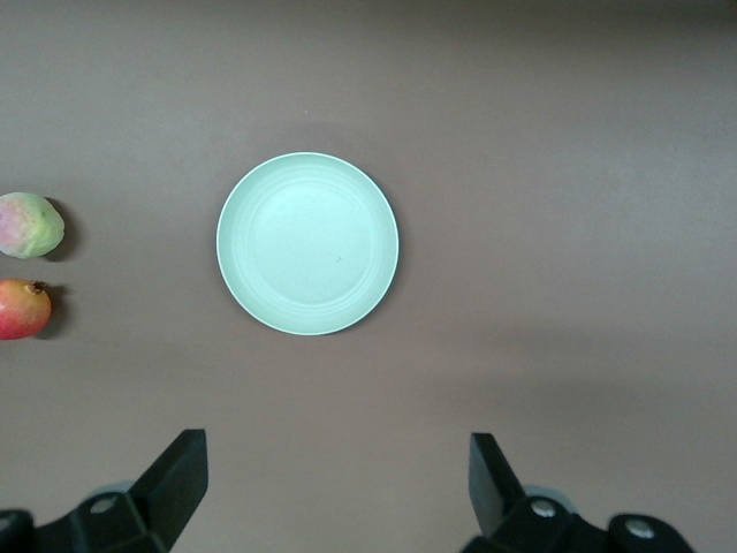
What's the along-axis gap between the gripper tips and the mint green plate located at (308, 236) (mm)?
421 millimeters.
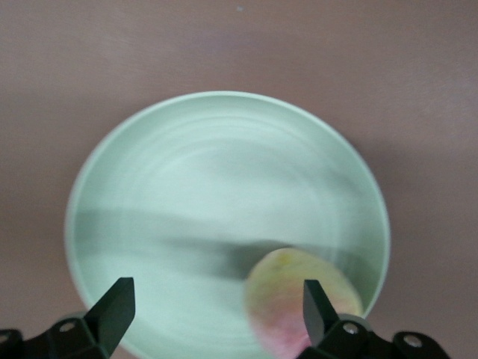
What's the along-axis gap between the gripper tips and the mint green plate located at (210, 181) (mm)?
60 millimeters.
